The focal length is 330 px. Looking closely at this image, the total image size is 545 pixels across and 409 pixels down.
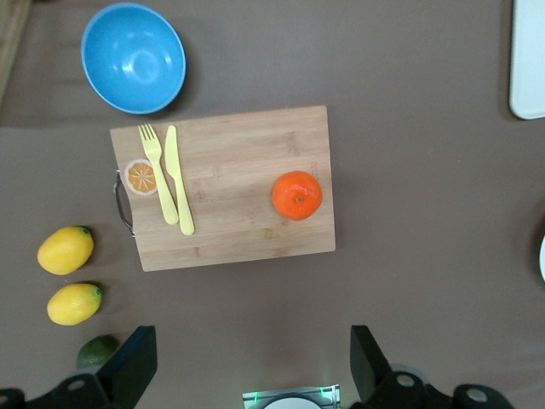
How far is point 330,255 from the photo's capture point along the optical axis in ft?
1.887

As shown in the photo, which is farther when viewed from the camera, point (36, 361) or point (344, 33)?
point (36, 361)

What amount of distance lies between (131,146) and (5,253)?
0.965ft

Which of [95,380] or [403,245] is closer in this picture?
[95,380]

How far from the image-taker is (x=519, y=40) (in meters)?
0.493

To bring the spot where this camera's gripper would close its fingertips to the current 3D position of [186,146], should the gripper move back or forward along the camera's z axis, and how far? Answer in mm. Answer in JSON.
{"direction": "forward", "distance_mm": 340}

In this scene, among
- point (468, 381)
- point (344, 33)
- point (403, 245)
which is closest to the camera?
point (344, 33)

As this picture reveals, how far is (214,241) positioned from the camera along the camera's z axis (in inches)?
21.58

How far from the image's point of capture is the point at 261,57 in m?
0.487

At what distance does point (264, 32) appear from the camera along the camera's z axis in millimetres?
478

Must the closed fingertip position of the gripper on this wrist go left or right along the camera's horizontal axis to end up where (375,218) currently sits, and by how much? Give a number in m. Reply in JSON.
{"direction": "right", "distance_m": 0.180}

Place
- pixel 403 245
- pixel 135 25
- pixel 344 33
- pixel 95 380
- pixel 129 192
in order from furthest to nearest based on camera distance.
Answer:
pixel 403 245 → pixel 129 192 → pixel 344 33 → pixel 135 25 → pixel 95 380

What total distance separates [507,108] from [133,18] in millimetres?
573

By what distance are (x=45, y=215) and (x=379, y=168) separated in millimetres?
551

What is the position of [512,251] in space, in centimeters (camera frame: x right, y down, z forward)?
(42.5, 7.8, 58.7)

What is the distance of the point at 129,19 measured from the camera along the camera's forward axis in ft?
1.428

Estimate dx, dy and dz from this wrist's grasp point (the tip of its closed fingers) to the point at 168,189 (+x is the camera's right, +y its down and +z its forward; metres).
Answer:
(-0.157, -0.091, 0.350)

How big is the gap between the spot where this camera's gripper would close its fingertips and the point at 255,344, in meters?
0.493

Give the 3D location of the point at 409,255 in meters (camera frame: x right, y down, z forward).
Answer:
(0.236, 0.083, 0.581)

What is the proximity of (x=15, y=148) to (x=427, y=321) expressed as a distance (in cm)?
76.1

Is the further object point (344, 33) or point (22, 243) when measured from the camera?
point (22, 243)

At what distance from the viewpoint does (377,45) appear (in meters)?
0.489

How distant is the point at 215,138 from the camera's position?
0.503m

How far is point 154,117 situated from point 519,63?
56.4cm

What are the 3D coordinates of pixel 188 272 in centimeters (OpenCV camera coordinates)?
(-15.0, 11.1, 57.2)

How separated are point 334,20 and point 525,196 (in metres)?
0.435

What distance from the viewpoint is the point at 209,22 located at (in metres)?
0.472
